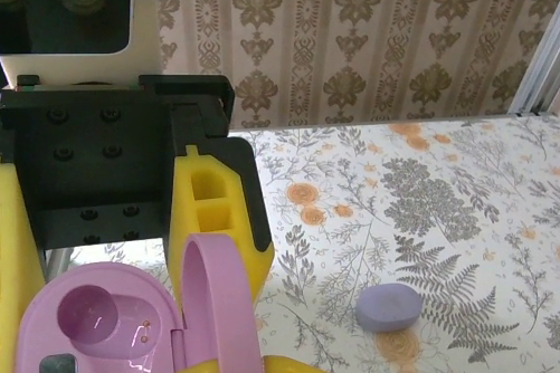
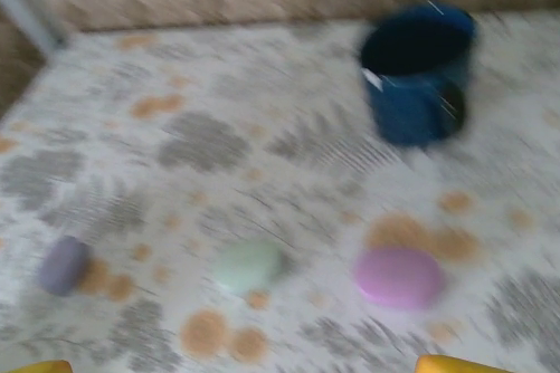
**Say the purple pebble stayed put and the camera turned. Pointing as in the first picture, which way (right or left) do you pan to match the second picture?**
Right.

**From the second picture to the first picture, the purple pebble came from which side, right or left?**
Left.

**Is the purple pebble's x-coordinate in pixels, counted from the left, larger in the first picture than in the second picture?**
Yes.

